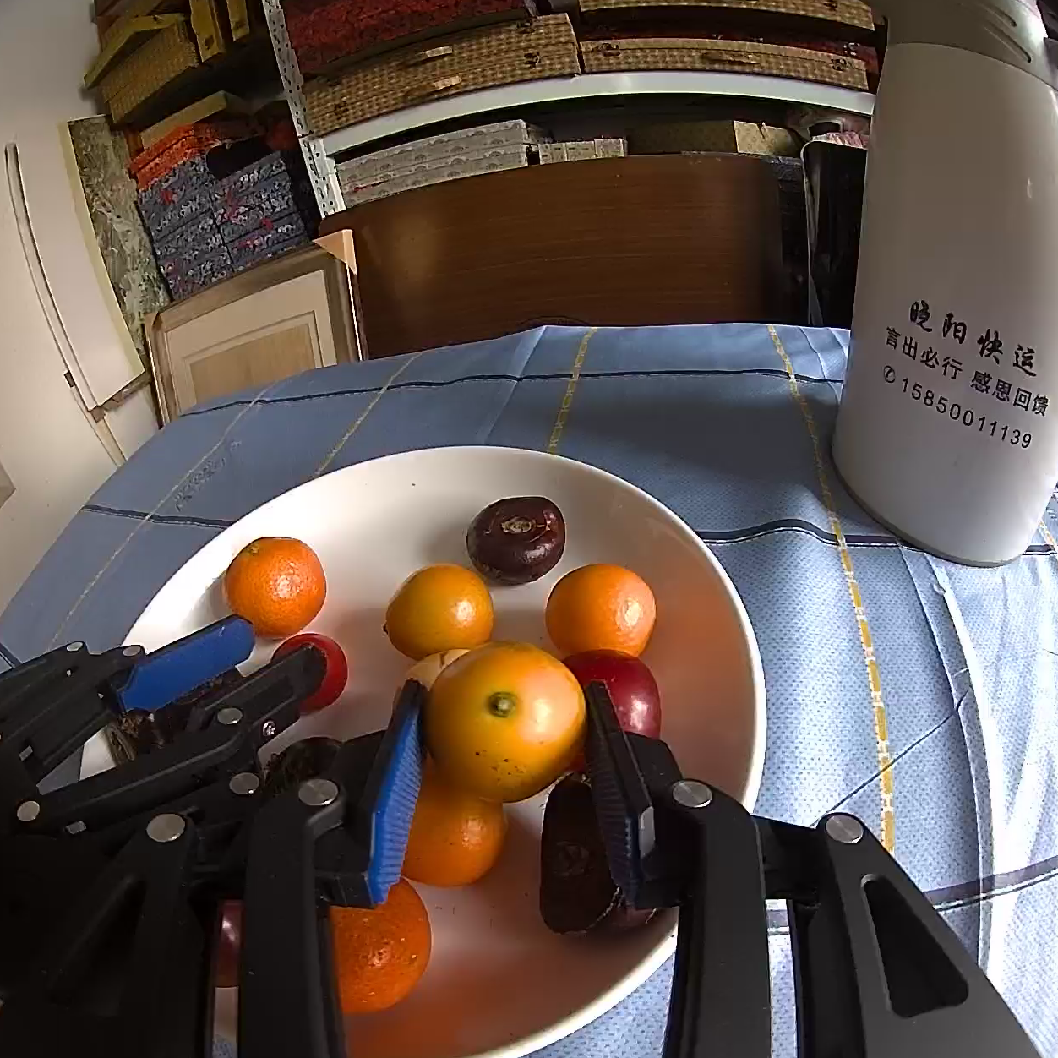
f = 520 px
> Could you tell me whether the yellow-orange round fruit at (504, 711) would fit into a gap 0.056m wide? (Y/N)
Y
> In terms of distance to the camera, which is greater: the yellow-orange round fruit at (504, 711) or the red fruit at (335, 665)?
the red fruit
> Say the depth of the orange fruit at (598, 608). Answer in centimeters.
16.1cm
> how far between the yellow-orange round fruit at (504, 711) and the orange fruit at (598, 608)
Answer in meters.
0.071m
